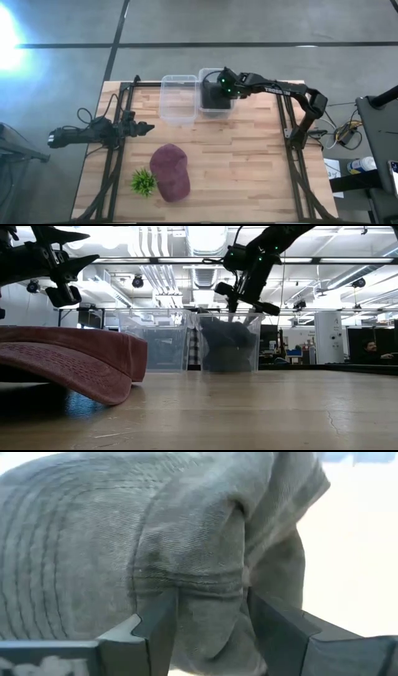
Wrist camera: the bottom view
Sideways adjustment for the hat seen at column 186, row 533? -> left 0.6in
